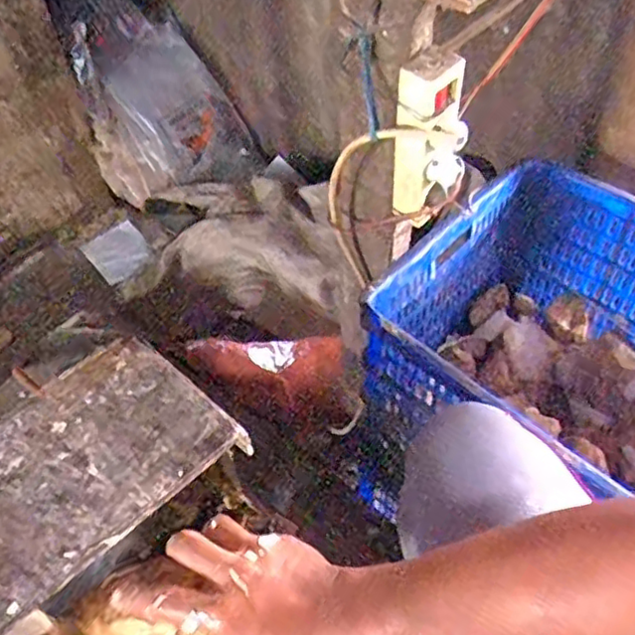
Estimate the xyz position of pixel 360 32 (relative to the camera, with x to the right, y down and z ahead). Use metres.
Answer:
(0.040, -0.267, 0.608)

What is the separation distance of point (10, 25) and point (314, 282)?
0.86 m

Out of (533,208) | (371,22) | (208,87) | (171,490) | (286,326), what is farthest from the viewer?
(208,87)

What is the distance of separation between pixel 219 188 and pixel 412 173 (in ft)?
3.40

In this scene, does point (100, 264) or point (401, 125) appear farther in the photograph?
point (100, 264)

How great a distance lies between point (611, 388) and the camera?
1.00 m

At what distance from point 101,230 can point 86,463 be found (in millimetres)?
1372

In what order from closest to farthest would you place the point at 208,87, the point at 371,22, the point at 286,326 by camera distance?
1. the point at 371,22
2. the point at 286,326
3. the point at 208,87

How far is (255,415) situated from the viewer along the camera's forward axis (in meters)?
1.28

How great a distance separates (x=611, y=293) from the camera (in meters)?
1.00

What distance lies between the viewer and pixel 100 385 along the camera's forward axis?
0.58 metres

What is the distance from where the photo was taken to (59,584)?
464 mm

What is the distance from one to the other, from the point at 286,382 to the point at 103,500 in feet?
2.36

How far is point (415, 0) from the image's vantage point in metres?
0.56

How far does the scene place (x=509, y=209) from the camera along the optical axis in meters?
1.01

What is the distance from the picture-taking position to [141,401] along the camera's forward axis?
0.56 m

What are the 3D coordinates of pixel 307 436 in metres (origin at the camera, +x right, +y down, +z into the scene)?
(-0.018, 0.224, 1.244)

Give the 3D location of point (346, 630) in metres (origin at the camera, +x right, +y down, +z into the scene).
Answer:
(0.019, 0.207, 0.439)

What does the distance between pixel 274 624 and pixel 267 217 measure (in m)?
1.11

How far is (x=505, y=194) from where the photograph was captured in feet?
3.12

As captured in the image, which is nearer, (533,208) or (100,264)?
(533,208)

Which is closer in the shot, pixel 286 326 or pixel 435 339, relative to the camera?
pixel 435 339

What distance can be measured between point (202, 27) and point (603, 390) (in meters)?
1.30
